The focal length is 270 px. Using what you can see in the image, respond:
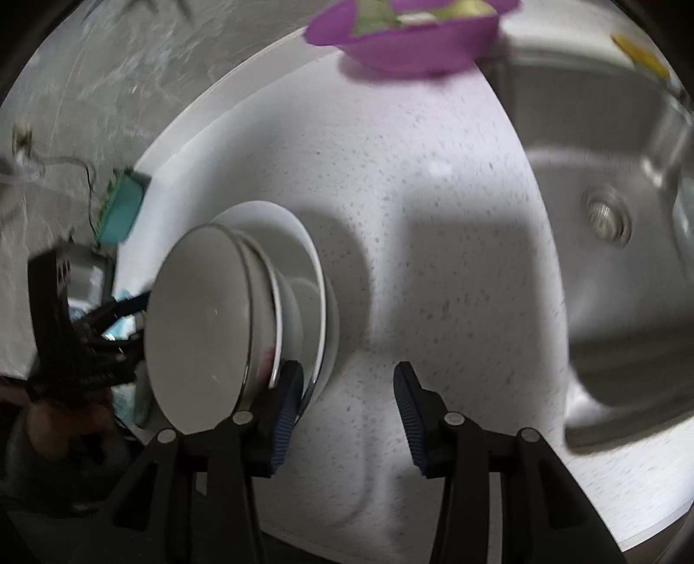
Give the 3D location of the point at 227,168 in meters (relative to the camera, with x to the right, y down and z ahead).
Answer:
(-0.160, -0.169, 0.304)

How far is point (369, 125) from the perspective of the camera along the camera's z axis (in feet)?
0.686

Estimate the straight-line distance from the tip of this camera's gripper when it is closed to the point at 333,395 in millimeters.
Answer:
53

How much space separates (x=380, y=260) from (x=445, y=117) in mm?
139

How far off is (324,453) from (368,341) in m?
0.087

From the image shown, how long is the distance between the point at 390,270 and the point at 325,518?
194 millimetres

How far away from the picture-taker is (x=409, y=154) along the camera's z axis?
0.603 feet

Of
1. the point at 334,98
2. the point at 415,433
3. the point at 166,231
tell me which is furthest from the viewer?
the point at 166,231

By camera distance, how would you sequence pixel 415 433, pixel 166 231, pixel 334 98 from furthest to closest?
1. pixel 166 231
2. pixel 334 98
3. pixel 415 433

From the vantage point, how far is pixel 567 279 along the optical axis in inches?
11.23

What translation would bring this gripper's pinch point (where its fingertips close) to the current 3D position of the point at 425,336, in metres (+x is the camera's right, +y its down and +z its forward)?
(0.046, -0.011, 0.023)

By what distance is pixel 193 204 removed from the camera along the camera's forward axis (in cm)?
32.8

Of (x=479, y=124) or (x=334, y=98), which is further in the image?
(x=334, y=98)

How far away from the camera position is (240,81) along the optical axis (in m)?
0.316

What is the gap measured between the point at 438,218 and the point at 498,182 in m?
0.052

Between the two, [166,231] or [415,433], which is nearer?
[415,433]

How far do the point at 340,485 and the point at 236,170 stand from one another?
1.143 ft

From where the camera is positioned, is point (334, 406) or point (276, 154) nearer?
point (334, 406)

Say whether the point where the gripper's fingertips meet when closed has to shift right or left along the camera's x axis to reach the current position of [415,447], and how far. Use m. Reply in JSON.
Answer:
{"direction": "right", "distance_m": 0.021}

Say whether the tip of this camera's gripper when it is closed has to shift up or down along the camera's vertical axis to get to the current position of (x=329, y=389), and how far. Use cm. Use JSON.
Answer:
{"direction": "down", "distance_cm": 2.8}

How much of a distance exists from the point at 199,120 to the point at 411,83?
1.386 feet

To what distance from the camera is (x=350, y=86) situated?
0.236 m

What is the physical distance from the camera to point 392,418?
149mm

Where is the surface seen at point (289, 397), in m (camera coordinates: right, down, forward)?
(-0.021, 0.039, 0.093)

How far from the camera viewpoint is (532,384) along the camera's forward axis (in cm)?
11.7

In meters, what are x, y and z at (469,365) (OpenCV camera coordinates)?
(0.071, 0.041, 0.137)

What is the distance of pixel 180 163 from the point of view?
416 mm
